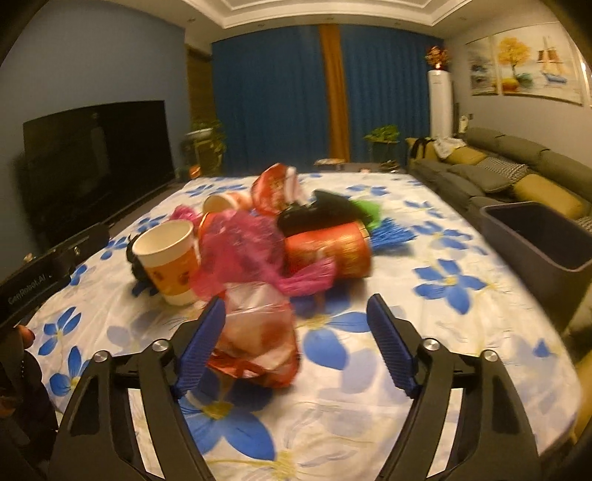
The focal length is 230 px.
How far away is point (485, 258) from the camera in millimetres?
263

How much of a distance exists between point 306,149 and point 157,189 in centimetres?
213.8

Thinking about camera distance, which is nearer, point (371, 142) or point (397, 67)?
point (371, 142)

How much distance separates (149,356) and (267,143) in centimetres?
339.5

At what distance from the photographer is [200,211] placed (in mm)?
475

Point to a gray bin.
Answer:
(536,236)

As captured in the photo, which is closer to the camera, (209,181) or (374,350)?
(374,350)

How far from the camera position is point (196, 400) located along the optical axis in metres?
0.144

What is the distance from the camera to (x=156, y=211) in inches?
20.82

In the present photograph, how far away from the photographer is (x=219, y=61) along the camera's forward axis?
2.502 metres

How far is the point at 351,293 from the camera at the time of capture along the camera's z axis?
245mm

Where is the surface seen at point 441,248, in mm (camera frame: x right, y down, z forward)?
(227, 9, 300)

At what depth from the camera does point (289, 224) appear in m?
0.274

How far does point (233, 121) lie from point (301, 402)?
3.525 meters

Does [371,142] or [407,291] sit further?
[371,142]

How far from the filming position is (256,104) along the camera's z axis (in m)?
2.823

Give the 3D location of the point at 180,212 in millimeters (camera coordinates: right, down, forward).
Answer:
(-202, -52, 370)

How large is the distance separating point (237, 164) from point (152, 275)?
3403 millimetres

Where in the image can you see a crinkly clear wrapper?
(258, 340)
